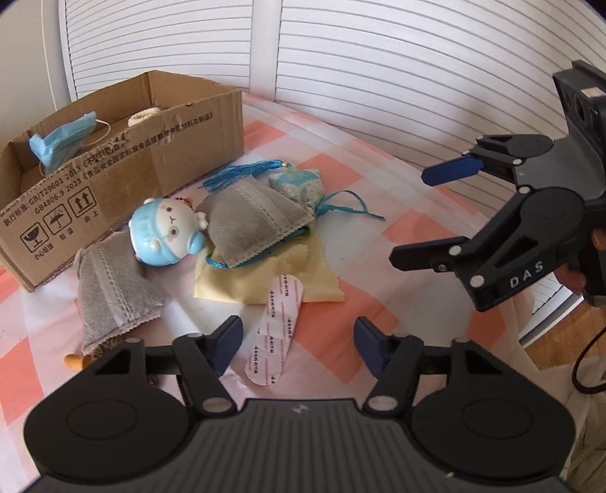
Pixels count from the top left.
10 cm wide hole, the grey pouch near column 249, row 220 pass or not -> Yes
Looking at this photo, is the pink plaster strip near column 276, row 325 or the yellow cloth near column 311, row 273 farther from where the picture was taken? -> The yellow cloth
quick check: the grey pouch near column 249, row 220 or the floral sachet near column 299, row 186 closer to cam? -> The grey pouch
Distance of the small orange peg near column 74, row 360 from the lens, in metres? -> About 0.125 m
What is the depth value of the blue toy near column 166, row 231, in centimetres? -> About 16.3 cm
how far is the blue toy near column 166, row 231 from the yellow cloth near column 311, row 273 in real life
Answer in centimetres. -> About 9.9 cm
